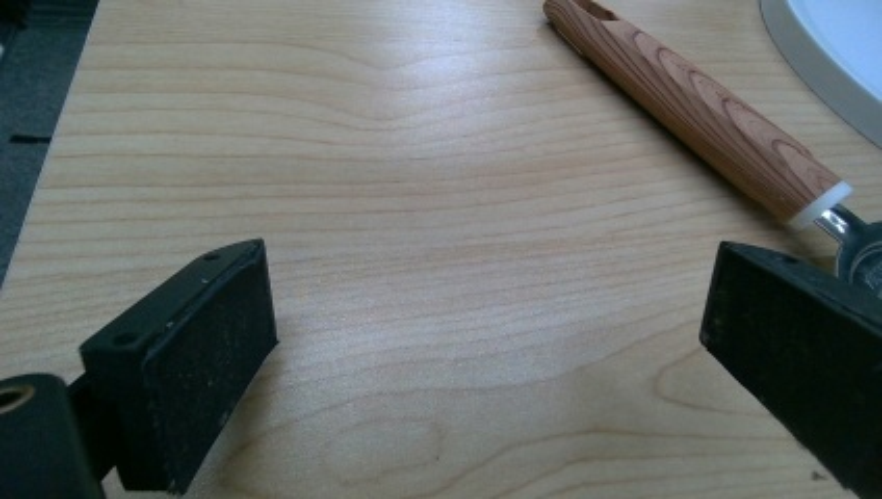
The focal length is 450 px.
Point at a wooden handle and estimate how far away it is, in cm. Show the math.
Pixel: (766, 163)
Opposite edges: (672, 130), (710, 79)
Span in pixels = √((710 − 672)² + (130 − 79)²) = 64 px
Physical span ≈ 2.0 cm
Distance = focal length × physical span / span in pixels = 450 × 2.0 / 64 = 14.1 cm
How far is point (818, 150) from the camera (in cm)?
16.8
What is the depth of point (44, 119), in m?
0.896
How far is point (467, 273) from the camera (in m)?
0.118
